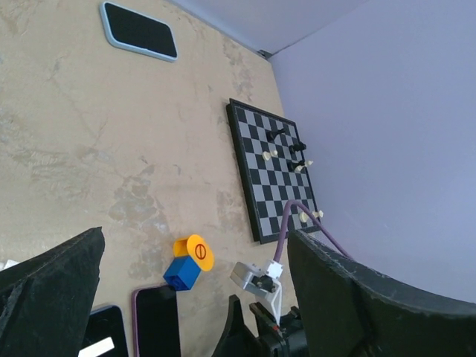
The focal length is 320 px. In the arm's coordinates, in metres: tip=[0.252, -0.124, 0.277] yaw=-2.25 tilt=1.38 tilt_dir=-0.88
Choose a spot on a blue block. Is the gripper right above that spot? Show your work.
Blue block: pixel (182, 273)
Going straight down, the gripper lands at: (5, 287)
Gap right in the picture ≈ 0.206 m
Gap up in the picture ≈ 0.038 m
Picture right, in the arm's axes = (cos(yaw), sin(yaw)) = (cos(-2.25), sin(-2.25)) = (-0.628, -0.778)
Picture up, in the arm's axes = (-sin(yaw), cos(yaw)) = (0.778, -0.628)
Move = gap right × picture right + gap up × picture up = 0.206 × (-0.628, -0.778) + 0.038 × (0.778, -0.628) = (-0.100, -0.184) m
New position = tip + move = (0.252, -0.124) + (-0.100, -0.184) = (0.152, -0.308) m
Distance to move = √((-0.100)² + (-0.184)²) = 0.209 m
Lined up (within 0.02 m)? 0.209 ≥ 0.02, so no
